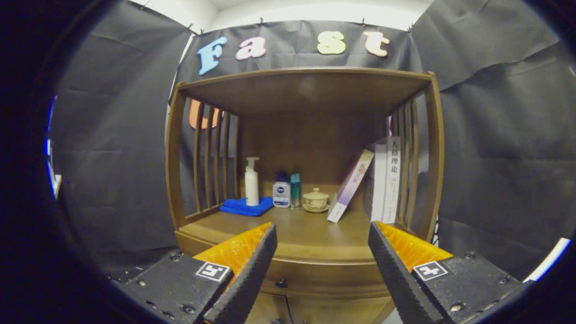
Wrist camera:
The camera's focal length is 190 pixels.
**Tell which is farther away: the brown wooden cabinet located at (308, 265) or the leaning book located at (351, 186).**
the leaning book

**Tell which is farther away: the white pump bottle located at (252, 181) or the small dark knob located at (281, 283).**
the white pump bottle

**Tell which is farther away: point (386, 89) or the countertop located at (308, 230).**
the countertop located at (308, 230)

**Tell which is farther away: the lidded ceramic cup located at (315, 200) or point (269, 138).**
point (269, 138)

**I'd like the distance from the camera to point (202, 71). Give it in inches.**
45.1 inches

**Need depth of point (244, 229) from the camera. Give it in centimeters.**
44.5 centimeters

